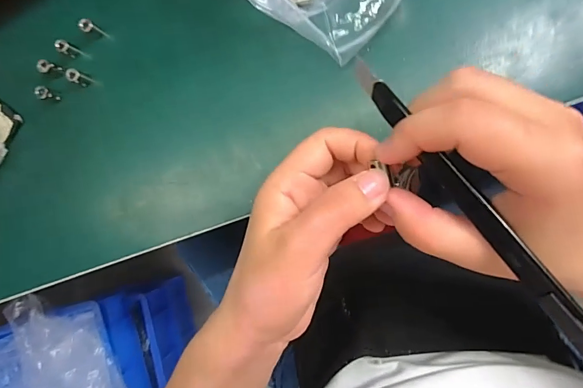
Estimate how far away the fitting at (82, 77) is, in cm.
29.2
